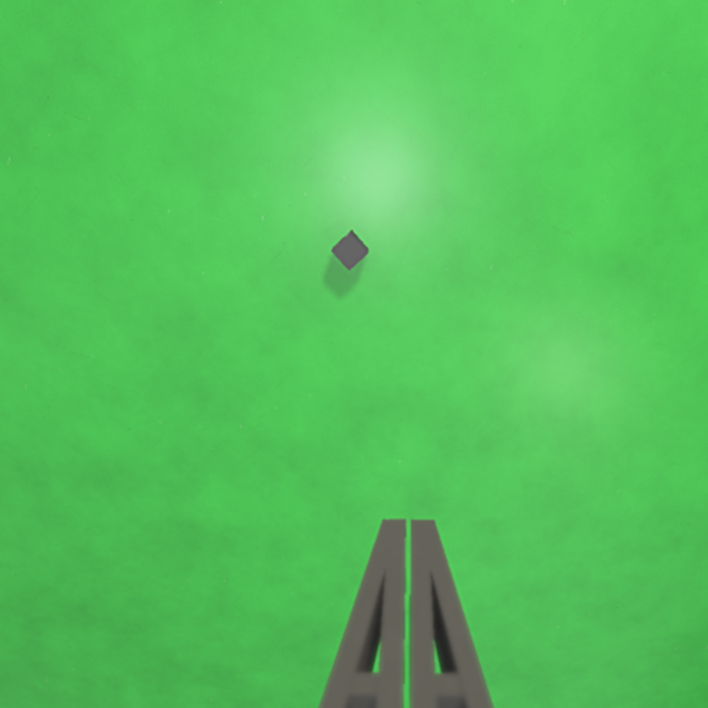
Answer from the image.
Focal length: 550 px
Is pixel (66, 236) still farther away than 740 mm along the line the tool tip is pointing? Nope
How far apart are the fingertips and the cube at (351, 250) (millimeters)? Digits only. 299
In this picture, pixel (66, 236) is left of the gripper or right? left
